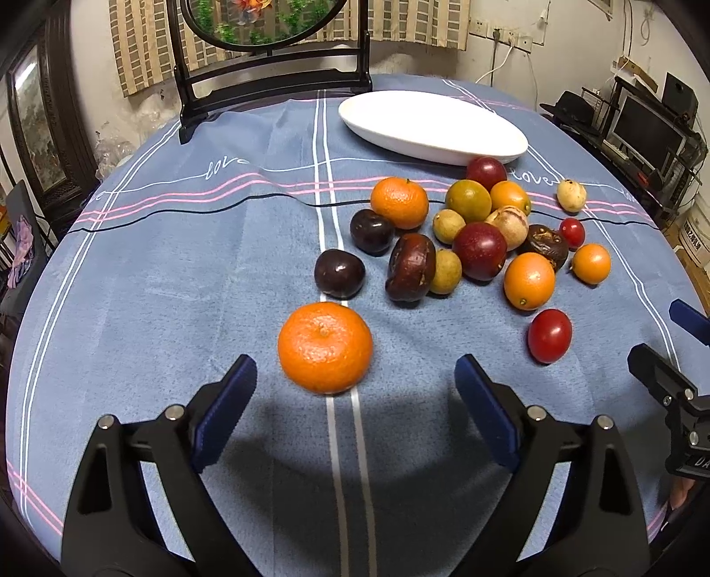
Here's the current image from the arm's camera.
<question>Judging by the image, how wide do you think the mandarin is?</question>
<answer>0.044 m</answer>
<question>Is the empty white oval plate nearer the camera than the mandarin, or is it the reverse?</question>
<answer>the mandarin</answer>
